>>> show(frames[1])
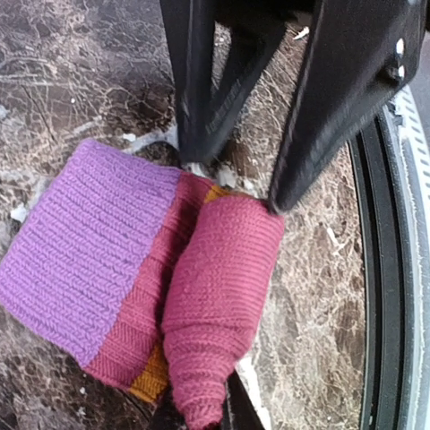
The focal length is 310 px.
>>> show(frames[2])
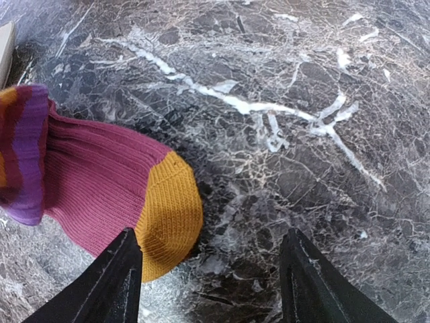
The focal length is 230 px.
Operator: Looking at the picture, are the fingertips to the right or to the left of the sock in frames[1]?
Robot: Right
